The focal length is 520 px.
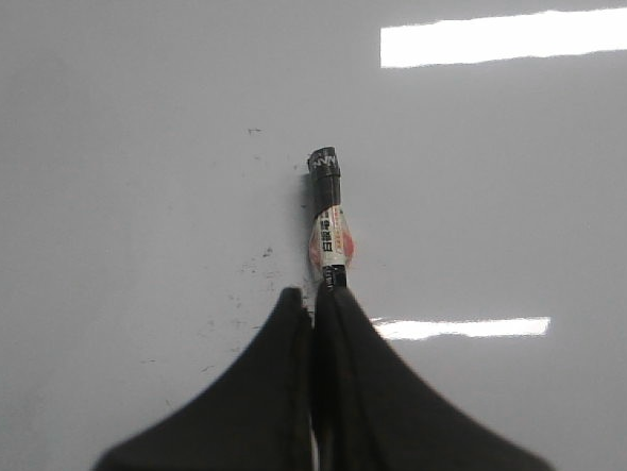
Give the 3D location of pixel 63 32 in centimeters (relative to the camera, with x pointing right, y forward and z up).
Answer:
(-19.3, 40.2, 15.7)

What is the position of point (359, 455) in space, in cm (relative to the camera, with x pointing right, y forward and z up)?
(0.6, 6.5, -2.7)

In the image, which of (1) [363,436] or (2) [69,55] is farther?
(2) [69,55]

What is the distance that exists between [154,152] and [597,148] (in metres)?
0.311

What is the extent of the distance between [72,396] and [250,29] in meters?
0.282

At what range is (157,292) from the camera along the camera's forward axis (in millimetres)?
351

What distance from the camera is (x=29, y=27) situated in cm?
40.4

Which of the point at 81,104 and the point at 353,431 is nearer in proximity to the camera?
the point at 353,431

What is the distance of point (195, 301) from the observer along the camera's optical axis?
1.145 ft

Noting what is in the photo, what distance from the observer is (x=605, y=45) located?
377 millimetres

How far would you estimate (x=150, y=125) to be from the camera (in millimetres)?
381

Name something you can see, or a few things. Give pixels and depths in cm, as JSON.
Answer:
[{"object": "marker", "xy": [328, 213], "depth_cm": 33.5}, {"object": "board", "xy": [106, 134], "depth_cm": 38.0}]

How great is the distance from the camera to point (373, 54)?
385mm

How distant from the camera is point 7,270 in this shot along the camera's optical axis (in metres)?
0.359

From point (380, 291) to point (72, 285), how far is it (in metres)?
0.205

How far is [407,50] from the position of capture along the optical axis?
1.261ft

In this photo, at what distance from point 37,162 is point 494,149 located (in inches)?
12.78

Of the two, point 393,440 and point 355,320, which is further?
point 355,320
